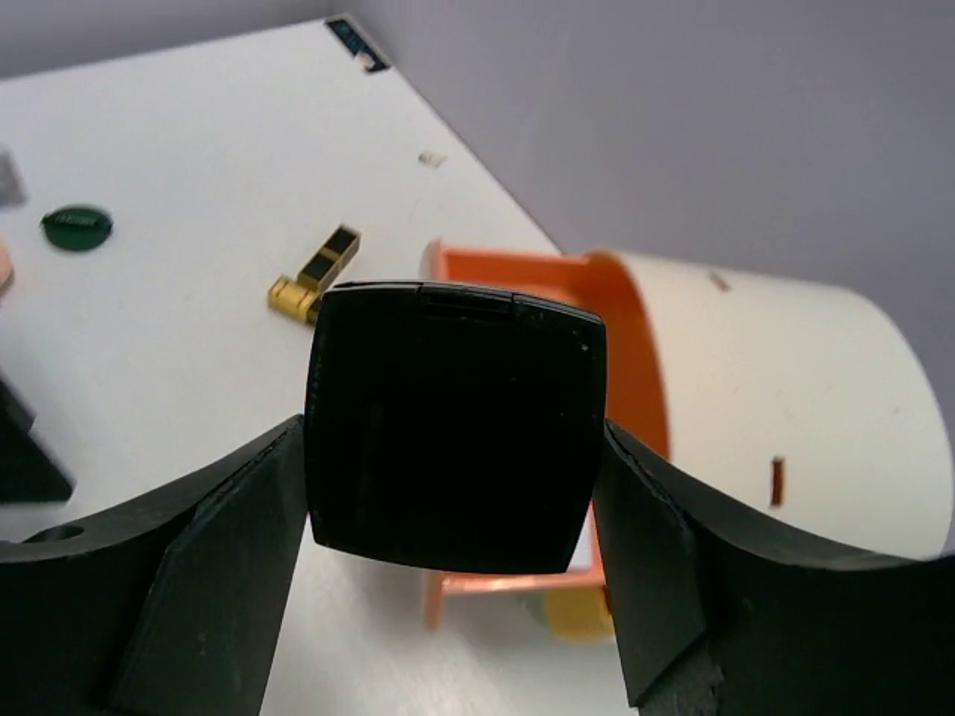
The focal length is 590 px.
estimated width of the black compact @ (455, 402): 0.066 m.
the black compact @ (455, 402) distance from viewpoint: 0.130 m.
